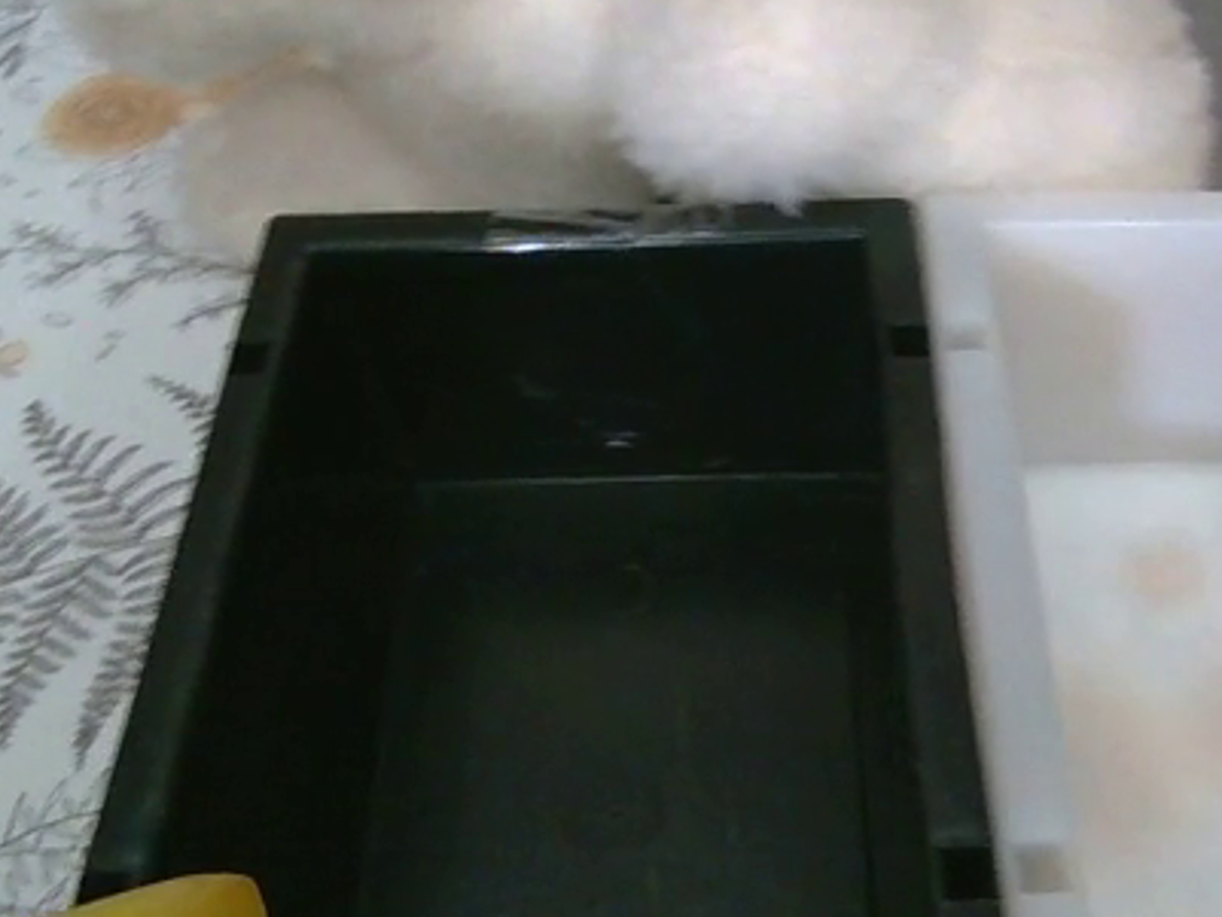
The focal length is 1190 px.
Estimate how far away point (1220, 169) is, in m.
0.322
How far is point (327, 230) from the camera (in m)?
0.218
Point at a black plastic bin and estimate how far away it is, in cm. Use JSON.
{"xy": [556, 665], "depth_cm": 25.1}
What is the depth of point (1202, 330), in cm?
24.0
